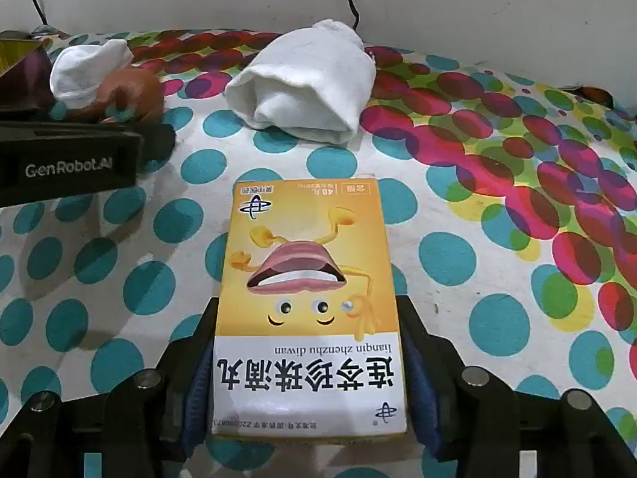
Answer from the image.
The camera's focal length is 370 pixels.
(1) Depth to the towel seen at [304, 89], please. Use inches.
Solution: Roughly 6.3 in
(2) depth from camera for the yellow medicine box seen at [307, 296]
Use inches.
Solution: Roughly 3.9 in
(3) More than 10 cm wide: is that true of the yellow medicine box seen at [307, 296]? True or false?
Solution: False
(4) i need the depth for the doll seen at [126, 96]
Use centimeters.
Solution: Roughly 17.0 cm
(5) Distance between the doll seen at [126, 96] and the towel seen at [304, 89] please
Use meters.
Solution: Roughly 0.094 m
